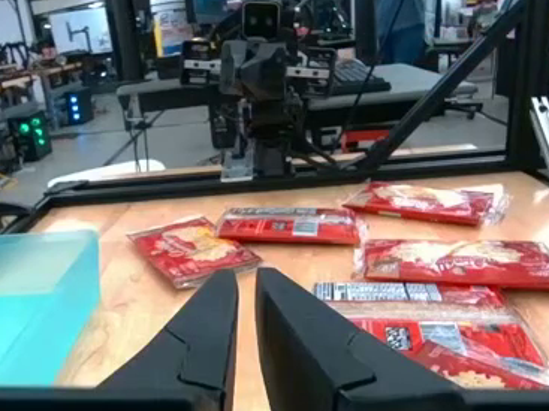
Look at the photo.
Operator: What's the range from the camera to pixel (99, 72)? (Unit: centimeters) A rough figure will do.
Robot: 586cm
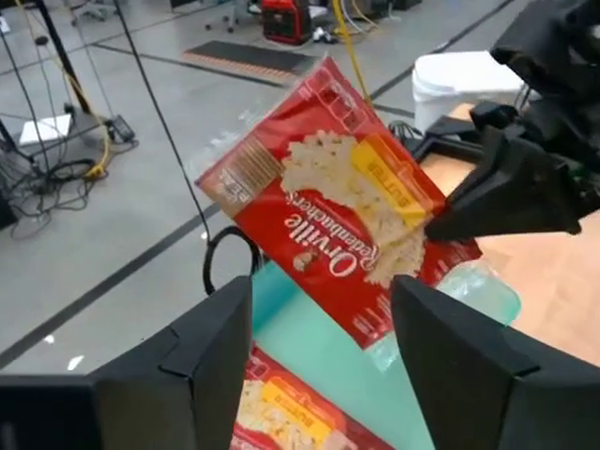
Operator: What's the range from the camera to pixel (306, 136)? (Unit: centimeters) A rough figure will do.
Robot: 24cm
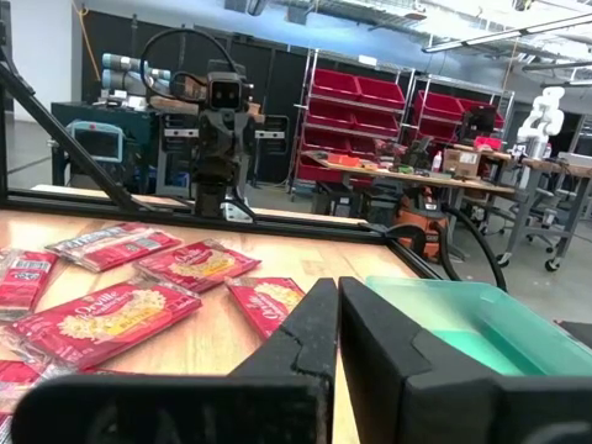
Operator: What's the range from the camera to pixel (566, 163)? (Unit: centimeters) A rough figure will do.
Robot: 341cm
